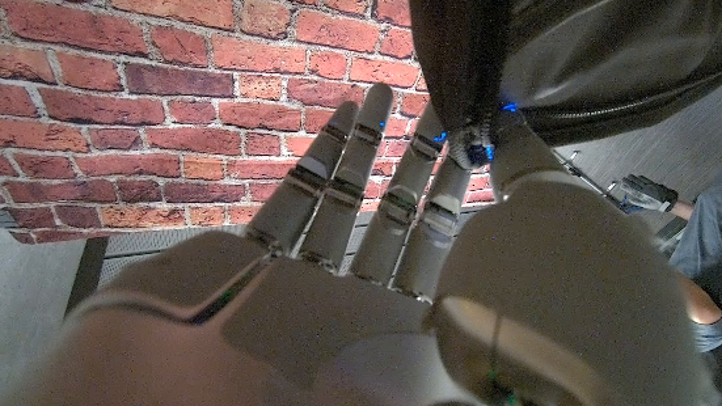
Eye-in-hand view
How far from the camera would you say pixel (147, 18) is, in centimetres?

55.4 cm.

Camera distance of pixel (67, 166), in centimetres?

69.9 cm.

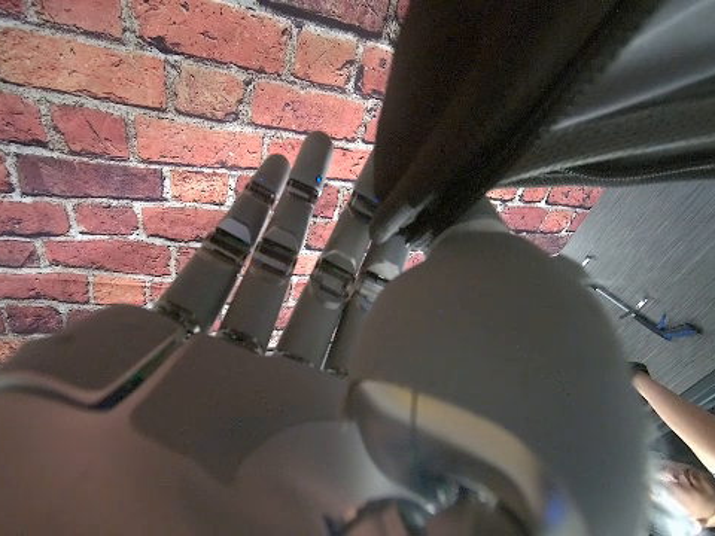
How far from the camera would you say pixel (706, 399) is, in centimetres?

162.5 cm.

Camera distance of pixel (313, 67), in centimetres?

47.6 cm.

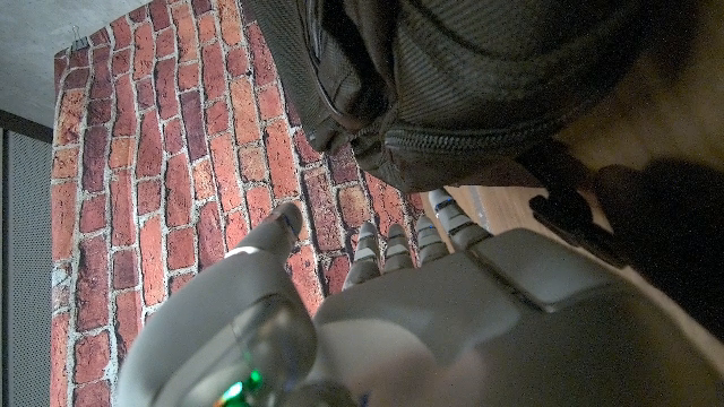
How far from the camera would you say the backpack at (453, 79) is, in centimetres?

7.1 cm.

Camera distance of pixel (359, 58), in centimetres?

12.6 cm.

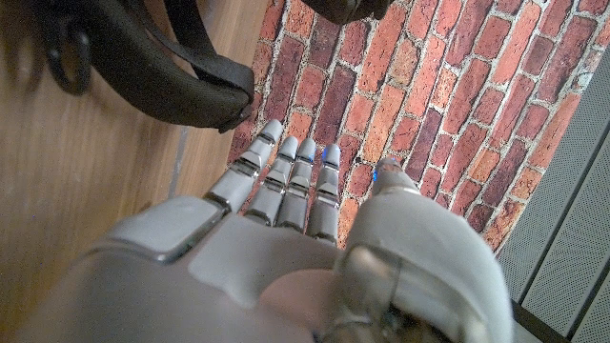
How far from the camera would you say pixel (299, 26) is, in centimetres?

48.8 cm.

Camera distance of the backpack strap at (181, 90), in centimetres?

12.4 cm.

